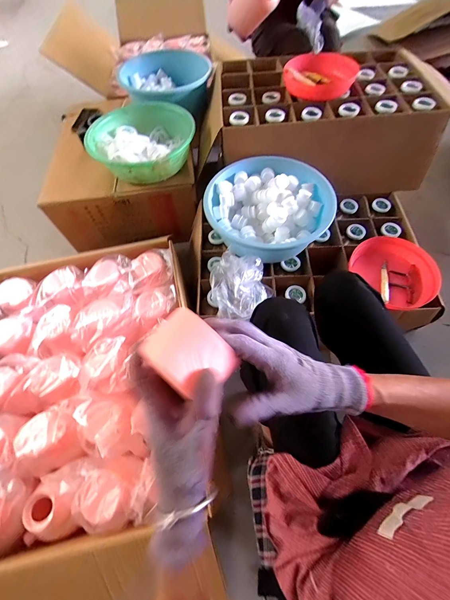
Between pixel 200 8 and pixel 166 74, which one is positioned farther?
pixel 200 8

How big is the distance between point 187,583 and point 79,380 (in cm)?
49.1

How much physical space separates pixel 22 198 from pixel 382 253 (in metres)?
1.499

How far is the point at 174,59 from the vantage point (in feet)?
3.743

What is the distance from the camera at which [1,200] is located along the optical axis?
1.245 m

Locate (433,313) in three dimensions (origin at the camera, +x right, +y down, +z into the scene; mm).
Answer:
(600, 40, 744)

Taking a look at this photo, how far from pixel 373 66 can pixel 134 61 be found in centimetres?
152.6

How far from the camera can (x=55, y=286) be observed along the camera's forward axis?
725mm

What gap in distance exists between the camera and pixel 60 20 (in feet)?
4.566

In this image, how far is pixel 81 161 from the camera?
96.0cm

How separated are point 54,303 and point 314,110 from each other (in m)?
1.068

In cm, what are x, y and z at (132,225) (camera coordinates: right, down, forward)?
(-35.8, -28.8, 99.7)

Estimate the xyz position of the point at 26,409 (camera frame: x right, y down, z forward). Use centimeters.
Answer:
(-45.7, 25.2, 59.7)

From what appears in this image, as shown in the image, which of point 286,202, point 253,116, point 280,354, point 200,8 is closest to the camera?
point 280,354

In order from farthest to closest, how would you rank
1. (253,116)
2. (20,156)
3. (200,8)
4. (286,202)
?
1. (200,8)
2. (20,156)
3. (253,116)
4. (286,202)

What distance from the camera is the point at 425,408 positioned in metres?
0.295

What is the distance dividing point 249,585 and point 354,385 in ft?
2.427

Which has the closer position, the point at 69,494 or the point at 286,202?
the point at 69,494

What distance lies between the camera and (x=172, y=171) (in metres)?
0.872

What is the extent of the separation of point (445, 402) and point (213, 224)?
0.620 metres

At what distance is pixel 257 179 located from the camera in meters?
0.842

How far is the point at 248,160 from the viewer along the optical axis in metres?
0.862

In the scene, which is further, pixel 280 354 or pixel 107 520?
pixel 107 520
